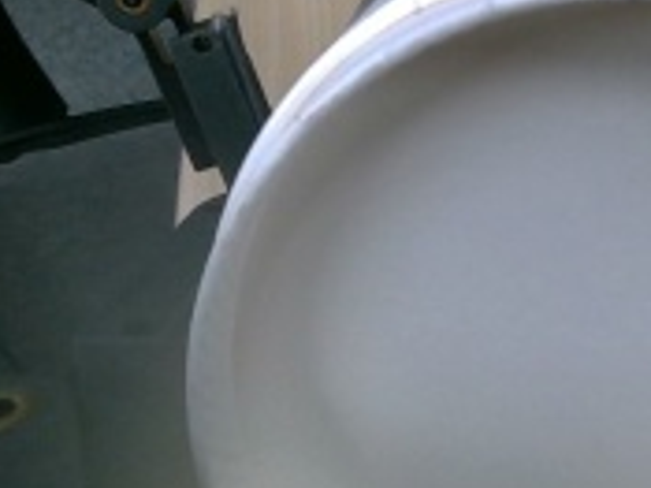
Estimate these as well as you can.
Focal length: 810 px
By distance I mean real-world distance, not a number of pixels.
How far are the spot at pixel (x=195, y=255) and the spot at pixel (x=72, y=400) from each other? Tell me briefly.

Roughly 0.7 inches.

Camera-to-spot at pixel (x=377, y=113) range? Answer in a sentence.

Its depth is about 2.5 inches.

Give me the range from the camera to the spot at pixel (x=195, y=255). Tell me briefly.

Approximately 3.2 inches.

